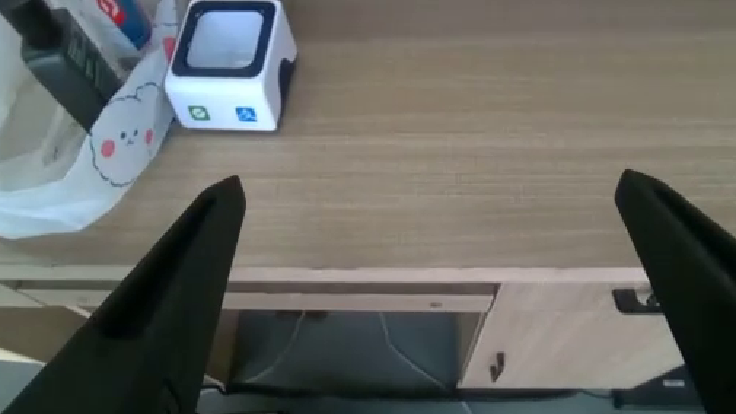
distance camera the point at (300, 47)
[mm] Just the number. 519
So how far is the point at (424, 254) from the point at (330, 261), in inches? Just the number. 3.0
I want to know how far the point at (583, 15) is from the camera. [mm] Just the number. 523
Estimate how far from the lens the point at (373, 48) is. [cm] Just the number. 51.1
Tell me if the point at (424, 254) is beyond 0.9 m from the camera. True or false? false
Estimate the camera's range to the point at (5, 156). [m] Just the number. 0.426
